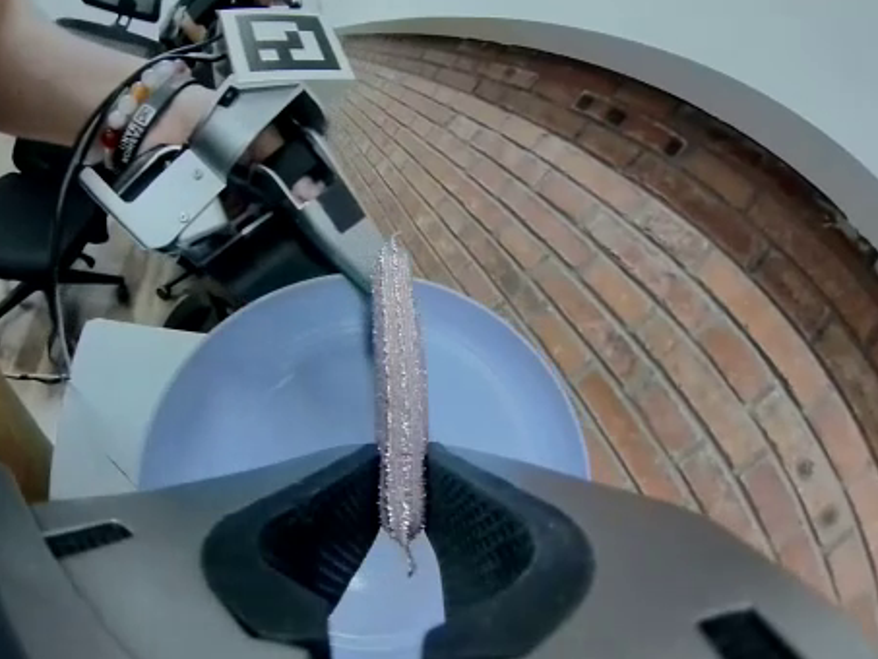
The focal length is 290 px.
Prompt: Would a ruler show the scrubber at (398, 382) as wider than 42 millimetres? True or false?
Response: False

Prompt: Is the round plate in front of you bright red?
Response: No, the plate is blue.

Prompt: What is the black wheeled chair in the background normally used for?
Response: Sitting on

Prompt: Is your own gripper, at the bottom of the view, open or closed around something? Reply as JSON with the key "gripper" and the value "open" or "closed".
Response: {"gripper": "closed"}

